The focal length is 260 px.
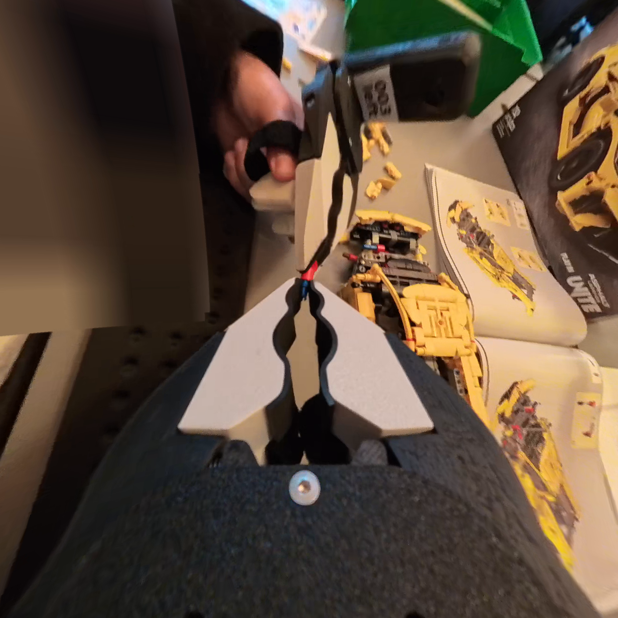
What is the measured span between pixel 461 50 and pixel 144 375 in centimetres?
28.9

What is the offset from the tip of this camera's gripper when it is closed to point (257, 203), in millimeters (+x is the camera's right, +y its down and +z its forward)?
(-34, -57, 24)

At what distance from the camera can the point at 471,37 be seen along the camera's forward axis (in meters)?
0.157

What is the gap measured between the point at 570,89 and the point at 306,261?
53.6cm

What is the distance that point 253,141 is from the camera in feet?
0.549

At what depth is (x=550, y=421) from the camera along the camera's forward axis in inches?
11.49

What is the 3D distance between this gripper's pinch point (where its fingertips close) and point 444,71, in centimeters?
16.5

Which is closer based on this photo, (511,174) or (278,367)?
(278,367)

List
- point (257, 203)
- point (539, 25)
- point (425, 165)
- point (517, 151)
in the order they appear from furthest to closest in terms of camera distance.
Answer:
point (539, 25) > point (517, 151) > point (425, 165) > point (257, 203)

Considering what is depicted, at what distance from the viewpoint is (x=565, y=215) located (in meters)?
0.386

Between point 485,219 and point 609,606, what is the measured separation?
1.477 ft

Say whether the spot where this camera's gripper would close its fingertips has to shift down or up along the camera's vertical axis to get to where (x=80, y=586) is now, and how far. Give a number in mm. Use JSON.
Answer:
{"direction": "down", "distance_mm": 57}

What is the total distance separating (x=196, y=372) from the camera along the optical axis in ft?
0.259

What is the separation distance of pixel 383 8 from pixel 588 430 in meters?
0.606

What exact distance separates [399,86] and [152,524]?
0.261m

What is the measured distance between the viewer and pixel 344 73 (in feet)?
0.585

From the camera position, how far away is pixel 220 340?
9.1cm

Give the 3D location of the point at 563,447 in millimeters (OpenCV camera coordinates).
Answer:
(292, 158, 297)

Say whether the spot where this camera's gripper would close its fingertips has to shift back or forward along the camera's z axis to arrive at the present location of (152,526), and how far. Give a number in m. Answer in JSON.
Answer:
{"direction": "back", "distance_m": 0.108}

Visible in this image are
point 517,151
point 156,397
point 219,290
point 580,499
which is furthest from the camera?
point 517,151

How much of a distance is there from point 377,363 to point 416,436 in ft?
0.079

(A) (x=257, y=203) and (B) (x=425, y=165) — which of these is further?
(B) (x=425, y=165)

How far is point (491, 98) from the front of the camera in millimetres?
447

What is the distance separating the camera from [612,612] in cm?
25.4

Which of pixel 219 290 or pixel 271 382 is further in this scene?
pixel 219 290

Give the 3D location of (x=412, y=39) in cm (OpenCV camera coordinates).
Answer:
(15.3, -40.0, 38.4)

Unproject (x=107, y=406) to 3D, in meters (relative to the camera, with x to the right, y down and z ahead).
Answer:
(-0.129, 0.062, 0.166)
